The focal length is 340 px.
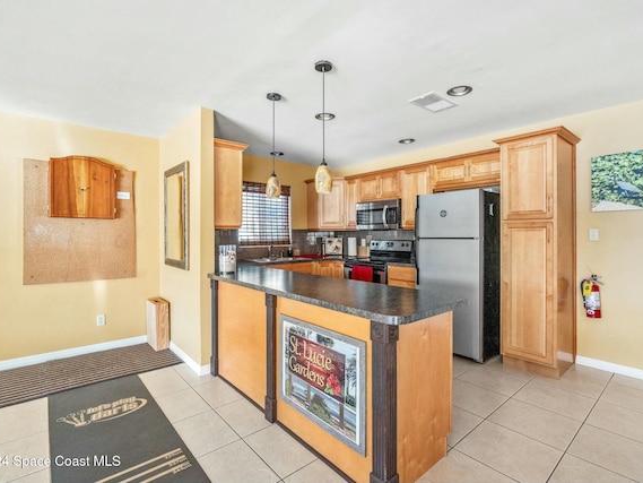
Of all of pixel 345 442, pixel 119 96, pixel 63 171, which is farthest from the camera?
pixel 63 171

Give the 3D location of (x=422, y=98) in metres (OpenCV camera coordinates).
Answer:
(0.87, -1.23, 2.91)

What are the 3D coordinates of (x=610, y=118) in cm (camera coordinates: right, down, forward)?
(270, -115, 310)

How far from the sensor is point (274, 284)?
8.10 ft

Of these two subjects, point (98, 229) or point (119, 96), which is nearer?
point (119, 96)

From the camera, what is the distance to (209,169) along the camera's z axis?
3212 millimetres

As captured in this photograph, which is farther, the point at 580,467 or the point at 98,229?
the point at 98,229

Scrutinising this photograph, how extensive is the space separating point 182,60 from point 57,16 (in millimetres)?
667

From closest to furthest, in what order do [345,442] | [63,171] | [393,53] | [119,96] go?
1. [345,442]
2. [393,53]
3. [119,96]
4. [63,171]

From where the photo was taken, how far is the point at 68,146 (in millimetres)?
3634

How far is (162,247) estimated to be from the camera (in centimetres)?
412

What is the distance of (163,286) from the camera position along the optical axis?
4.11m

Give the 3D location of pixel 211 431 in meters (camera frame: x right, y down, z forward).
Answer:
(-0.73, 1.27, 2.28)

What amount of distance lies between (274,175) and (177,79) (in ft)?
3.46

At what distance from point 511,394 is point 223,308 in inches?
101

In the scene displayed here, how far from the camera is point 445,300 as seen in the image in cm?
190

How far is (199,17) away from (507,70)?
208cm

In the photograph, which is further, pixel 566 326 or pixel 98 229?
pixel 98 229

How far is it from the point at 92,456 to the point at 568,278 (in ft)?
13.3

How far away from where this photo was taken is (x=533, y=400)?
2.63 metres

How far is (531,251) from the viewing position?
3.16 m

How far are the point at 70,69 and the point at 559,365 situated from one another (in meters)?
4.68

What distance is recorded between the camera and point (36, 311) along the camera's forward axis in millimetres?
3512
